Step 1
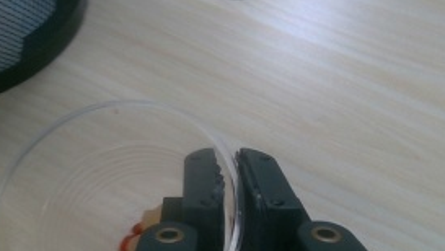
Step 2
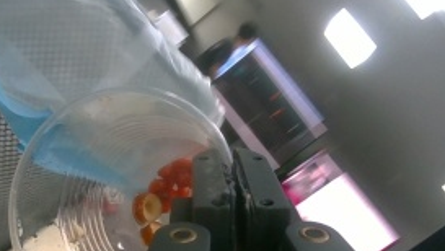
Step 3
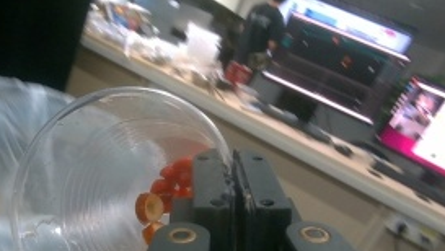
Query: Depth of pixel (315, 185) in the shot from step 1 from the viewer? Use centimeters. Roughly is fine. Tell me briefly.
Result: Estimated at 20 cm.
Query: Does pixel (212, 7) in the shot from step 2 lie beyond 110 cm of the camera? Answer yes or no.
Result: yes
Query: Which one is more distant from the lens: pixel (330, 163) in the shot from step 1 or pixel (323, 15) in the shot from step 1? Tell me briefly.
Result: Probably pixel (323, 15) in the shot from step 1.
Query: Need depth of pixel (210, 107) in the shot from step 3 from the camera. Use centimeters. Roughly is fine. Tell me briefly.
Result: About 150 cm from the camera.
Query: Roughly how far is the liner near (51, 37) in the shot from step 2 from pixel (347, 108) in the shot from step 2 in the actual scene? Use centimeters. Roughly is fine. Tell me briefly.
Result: Roughly 232 cm.
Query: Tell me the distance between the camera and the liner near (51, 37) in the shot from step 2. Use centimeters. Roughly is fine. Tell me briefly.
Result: I'd say 16 cm.
